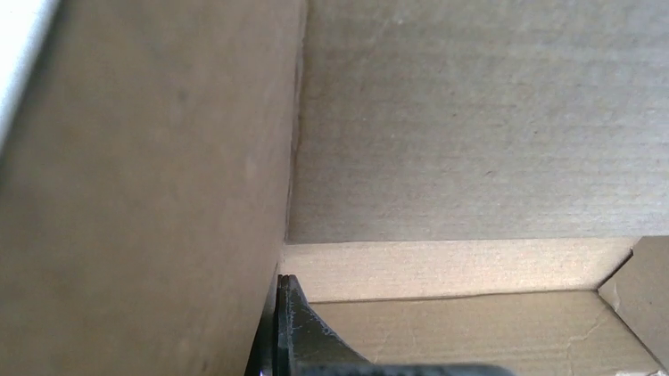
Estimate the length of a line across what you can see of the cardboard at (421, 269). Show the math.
Real span ≈ 16.8 cm
Opposite edges: (289, 273), (621, 264)
Span in the image = √((621 - 289)² + (273 - 264)²) = 332 px
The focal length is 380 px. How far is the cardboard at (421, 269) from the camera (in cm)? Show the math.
Depth = focal length × real span / span in the image = 380 × 16.8 / 332 = 19.2 cm
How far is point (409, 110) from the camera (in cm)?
11.7
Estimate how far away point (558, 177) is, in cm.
13.6
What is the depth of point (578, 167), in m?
0.132
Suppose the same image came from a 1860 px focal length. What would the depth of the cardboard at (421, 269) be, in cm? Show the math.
Depth = focal length × real span / span in the image = 1860 × 16.8 / 332 = 94.1 cm
